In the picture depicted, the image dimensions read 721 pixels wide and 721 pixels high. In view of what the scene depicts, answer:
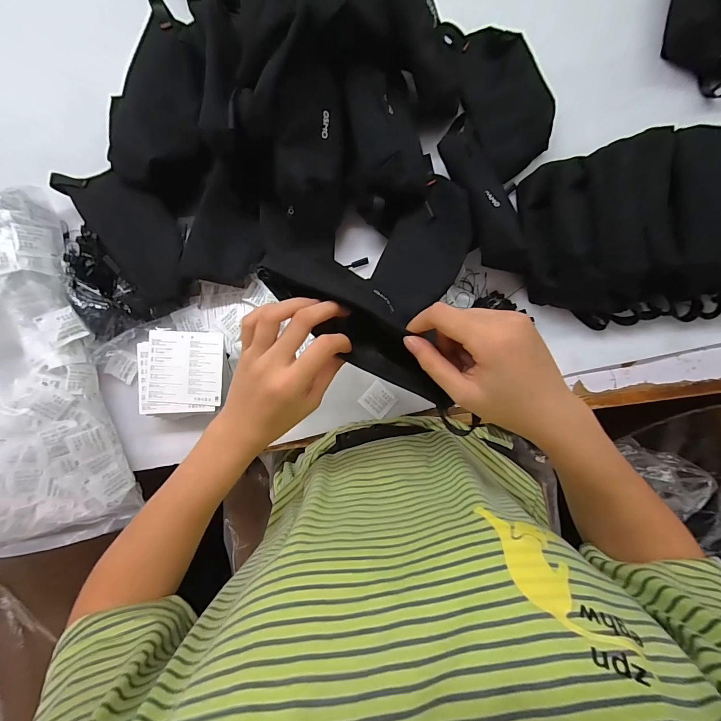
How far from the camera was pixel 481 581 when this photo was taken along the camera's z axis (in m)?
0.200

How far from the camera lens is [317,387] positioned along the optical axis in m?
0.288

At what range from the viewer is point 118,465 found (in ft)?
1.469

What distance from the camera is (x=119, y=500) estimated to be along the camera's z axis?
1.484ft

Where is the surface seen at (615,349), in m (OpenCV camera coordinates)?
(0.332, -0.014, 0.445)

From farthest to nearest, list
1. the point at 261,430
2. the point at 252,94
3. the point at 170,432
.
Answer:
1. the point at 170,432
2. the point at 252,94
3. the point at 261,430

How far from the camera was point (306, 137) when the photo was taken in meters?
0.376

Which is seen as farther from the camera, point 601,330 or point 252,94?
point 601,330

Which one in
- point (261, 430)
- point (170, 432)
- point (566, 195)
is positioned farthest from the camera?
point (170, 432)

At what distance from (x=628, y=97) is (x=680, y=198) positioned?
223 millimetres

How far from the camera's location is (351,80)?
37.8 cm

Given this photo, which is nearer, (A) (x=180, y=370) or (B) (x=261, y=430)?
(B) (x=261, y=430)

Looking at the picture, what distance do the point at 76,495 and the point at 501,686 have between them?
19.71 inches

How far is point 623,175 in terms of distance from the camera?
0.386m

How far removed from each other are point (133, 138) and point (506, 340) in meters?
0.501

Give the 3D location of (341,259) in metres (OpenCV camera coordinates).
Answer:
(-0.026, -0.137, 0.465)

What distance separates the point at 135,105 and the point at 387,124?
0.312m

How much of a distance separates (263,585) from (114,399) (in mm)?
388

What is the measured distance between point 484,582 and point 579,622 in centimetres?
4.7

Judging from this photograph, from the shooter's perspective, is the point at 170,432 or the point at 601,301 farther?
the point at 170,432

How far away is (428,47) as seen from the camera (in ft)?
1.242

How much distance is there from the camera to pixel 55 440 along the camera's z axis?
409mm

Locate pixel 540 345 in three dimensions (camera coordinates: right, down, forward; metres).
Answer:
(0.120, -0.010, 0.229)
